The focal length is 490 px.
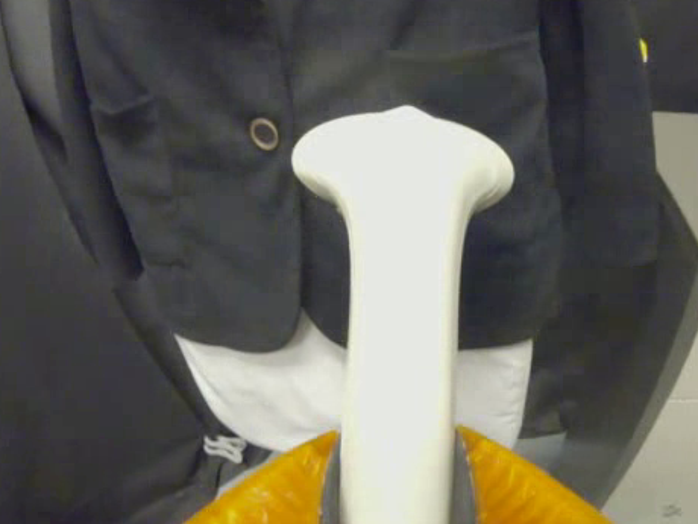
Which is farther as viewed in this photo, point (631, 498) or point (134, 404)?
point (134, 404)

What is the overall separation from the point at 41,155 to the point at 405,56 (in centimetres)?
89.7

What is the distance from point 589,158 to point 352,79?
17.2cm

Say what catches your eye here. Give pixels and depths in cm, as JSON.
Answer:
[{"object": "black jacket", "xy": [345, 20], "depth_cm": 26.5}, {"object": "white shirt", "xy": [330, 392], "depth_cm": 40.6}, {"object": "round button", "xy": [263, 134], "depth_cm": 31.3}, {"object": "cream garment steamer", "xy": [398, 324], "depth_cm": 13.4}]

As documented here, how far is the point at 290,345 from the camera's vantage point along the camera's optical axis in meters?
0.394

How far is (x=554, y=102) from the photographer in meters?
0.297

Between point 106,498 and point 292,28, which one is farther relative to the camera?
point 106,498

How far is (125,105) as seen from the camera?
1.096 ft

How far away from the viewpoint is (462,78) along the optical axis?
25.9 cm

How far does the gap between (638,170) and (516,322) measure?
0.150m

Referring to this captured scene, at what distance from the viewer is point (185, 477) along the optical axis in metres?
1.421

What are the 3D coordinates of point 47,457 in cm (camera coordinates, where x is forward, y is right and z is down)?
(95.1, -77.1, 56.5)

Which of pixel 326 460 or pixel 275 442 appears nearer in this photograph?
pixel 326 460

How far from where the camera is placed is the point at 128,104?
1.093ft

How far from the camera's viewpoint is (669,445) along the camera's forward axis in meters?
0.360

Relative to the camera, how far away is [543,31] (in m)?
0.268

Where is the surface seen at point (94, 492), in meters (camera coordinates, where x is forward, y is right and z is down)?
(1.096, -0.743, 0.752)

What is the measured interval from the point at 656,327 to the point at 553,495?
297 mm
